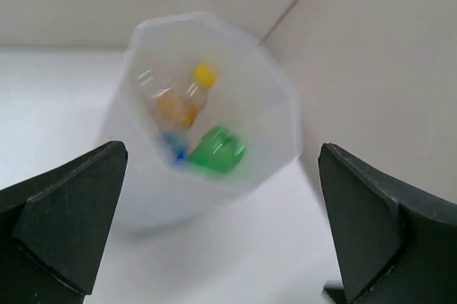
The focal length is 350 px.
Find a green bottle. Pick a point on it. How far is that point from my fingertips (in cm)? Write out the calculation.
Where the fingertips would meet: pixel (220, 150), depth: about 14.9 cm
Green bottle: pixel (216, 149), depth: about 49.4 cm
Ahead = object depth - fingertip depth = 49.4 - 14.9 = 34.5 cm
Right of the fingertips: about -1.8 cm
Down from the fingertips: about 3.8 cm
Straight-line distance = sqrt(ahead^2 + right^2 + down^2) = sqrt(34.5^2 + (-1.8)^2 + 3.8^2) = 34.8 cm
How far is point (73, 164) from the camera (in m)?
0.115
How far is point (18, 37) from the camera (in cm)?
58.7
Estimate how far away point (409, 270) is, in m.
0.073
